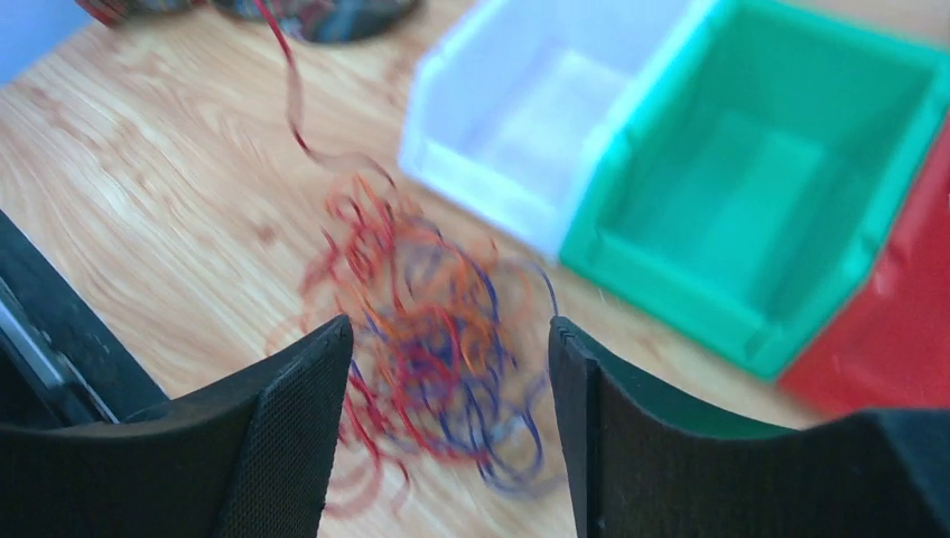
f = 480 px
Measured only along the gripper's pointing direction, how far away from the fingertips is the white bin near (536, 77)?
About 10.3 in
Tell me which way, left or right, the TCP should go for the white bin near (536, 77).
Right
